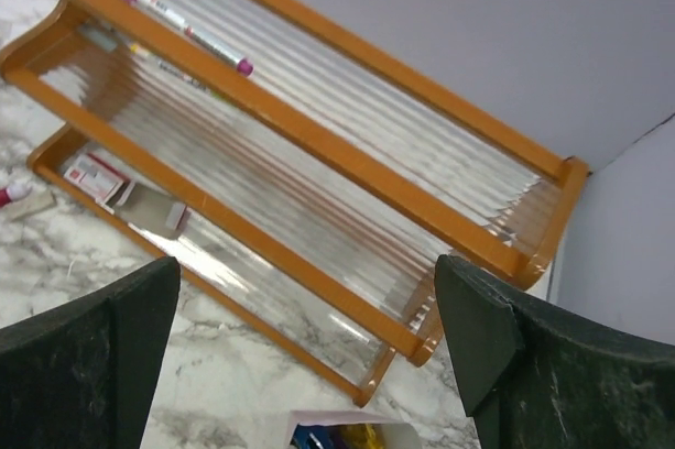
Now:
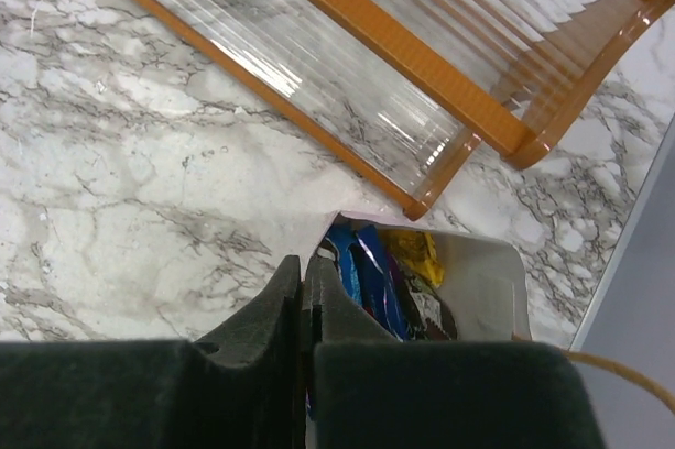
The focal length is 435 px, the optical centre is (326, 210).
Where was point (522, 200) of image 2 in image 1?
[446, 383]
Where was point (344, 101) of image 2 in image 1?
[301, 315]
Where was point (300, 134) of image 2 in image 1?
[269, 342]
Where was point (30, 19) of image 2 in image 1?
[68, 267]
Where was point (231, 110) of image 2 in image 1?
[216, 327]
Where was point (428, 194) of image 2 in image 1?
[372, 383]
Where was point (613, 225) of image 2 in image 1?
hidden
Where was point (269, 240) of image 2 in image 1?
[245, 434]
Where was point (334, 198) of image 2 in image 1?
[298, 393]
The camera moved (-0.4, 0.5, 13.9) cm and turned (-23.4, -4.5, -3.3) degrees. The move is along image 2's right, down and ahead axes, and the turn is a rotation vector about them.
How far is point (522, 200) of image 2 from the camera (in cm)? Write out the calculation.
In image 1: (446, 383)
Lens distortion: small
Without the rotation = (446, 383) rotated by (23.4, 4.5, 3.3) degrees = (469, 206)
Shift in x = 469 − 522 = -53 px
Pixels from centre = 469 − 326 = 143 px
Depth = (focal length × move right − pixels from centre × move ahead) ÷ shift = (435 × (-0.4) − 143 × 13.9) ÷ (-53) = (-174 − 1987.7) ÷ (-53) = -2161.7 ÷ (-53) = 40.8 cm
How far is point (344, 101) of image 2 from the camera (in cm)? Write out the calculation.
In image 1: (301, 315)
Lens distortion: small
Without the rotation = (301, 315) rotated by (23.4, 4.5, 3.3) degrees = (335, 134)
Shift in y = 134 − 101 = 33 px
Pixels from centre = 134 − 210 = -76 px
Depth = (focal length × move down − pixels from centre × move ahead) ÷ shift = (435 × 0.5 − (-76) × 13.9) ÷ 33 = (217.5 − (-1056.4)) ÷ 33 = 1273.9 ÷ 33 = 38.6 cm
